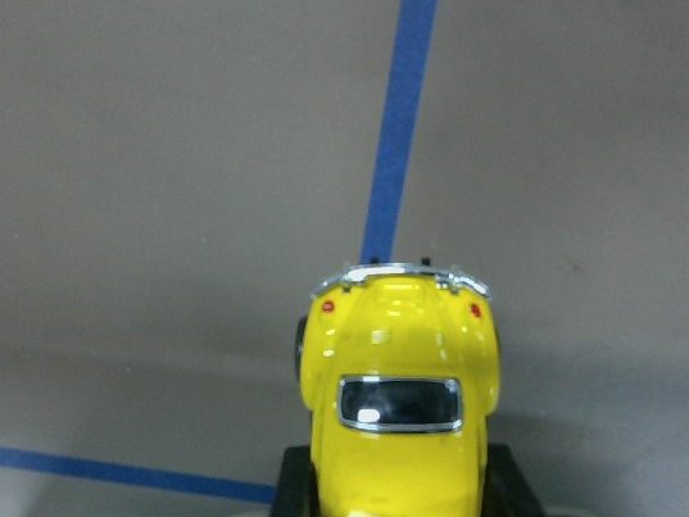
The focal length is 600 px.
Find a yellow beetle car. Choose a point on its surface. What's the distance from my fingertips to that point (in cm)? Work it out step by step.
Where the fingertips would meet: pixel (395, 480), depth ≈ 16.0 cm
Yellow beetle car: pixel (398, 362), depth ≈ 12.5 cm
Forward = object depth − fingertip depth = 12.5 − 16.0 = -3.5 cm
Right of the fingertips ≈ -0.2 cm
Down from the fingertips ≈ -3.7 cm
Straight-line distance = √(forward² + right² + down²) = √((-3.5)² + (-0.2)² + (-3.7)²) = 5.1 cm
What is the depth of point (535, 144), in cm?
18.2
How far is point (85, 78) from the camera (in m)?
0.181
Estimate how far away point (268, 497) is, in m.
0.240
